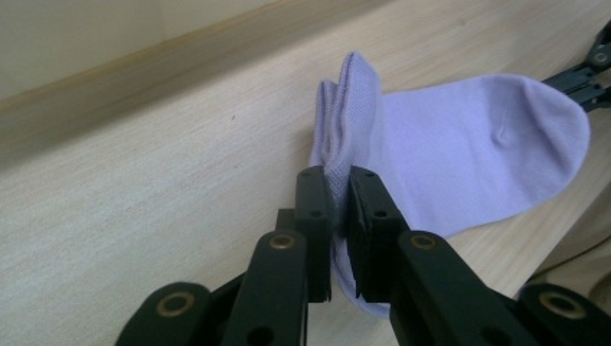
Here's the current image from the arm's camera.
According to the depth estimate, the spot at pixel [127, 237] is 12.3 cm from the camera.
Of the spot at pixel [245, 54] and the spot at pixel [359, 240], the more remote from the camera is the spot at pixel [245, 54].
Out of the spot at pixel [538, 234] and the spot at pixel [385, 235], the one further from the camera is the spot at pixel [538, 234].
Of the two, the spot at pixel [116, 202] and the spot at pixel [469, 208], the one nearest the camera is the spot at pixel [116, 202].
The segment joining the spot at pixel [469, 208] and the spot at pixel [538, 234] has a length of 6.2 cm.
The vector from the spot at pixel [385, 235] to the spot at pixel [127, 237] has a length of 10.2 cm.
